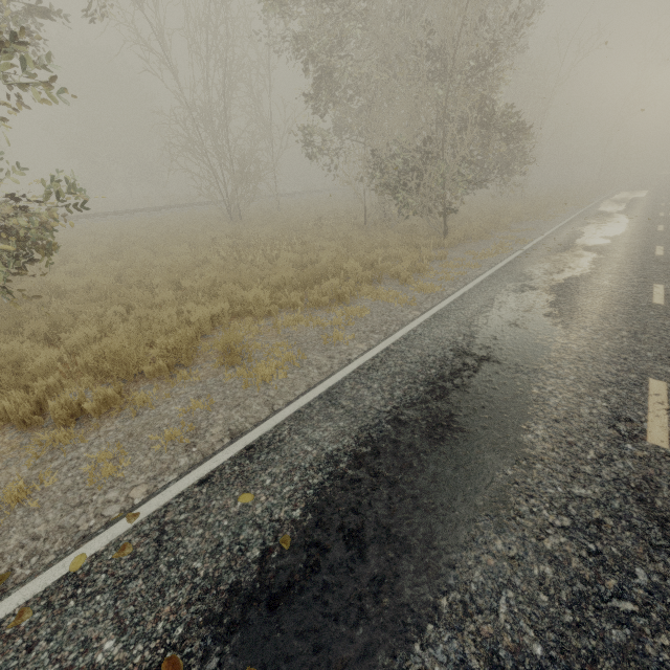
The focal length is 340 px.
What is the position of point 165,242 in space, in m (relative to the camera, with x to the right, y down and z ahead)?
(-7.74, -4.24, 15.34)

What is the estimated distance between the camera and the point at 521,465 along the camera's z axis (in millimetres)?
3342

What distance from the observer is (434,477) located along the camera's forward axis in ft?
10.7

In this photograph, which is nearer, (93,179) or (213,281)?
(213,281)

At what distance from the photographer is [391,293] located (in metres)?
8.75

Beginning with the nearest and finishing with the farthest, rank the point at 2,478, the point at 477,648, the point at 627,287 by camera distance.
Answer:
the point at 477,648 < the point at 2,478 < the point at 627,287

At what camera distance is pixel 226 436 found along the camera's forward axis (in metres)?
4.24

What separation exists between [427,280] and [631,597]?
8266 mm

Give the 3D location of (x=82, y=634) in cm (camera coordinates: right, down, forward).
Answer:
(-173, 206, 230)

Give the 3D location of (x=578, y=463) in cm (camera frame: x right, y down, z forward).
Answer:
(242, 128, 333)

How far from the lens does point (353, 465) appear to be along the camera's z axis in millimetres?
3484

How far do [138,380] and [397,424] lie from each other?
4.29 meters

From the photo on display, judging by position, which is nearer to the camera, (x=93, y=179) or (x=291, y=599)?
(x=291, y=599)

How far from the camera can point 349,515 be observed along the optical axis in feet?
9.73

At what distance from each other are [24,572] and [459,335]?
6.18m

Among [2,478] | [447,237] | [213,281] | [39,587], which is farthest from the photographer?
[447,237]

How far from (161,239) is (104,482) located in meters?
14.9

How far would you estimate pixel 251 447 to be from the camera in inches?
152

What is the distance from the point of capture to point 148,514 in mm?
3145

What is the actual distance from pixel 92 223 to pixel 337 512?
2691 centimetres

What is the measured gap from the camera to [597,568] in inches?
97.0
